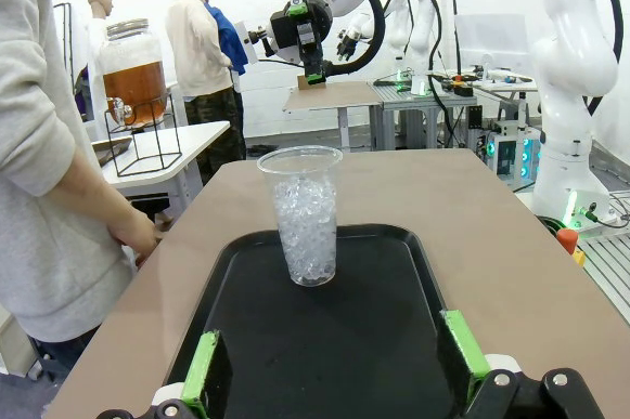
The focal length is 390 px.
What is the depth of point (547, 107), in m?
0.697
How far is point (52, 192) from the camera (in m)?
0.428
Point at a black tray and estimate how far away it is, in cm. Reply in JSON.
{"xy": [338, 370], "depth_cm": 33.6}
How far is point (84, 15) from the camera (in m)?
3.446
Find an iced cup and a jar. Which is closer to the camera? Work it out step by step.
Iced cup: pixel (297, 178), depth: about 38.8 cm
Jar: pixel (131, 53), depth: about 79.8 cm
Comparison: 38.8 < 79.8
Closer: iced cup
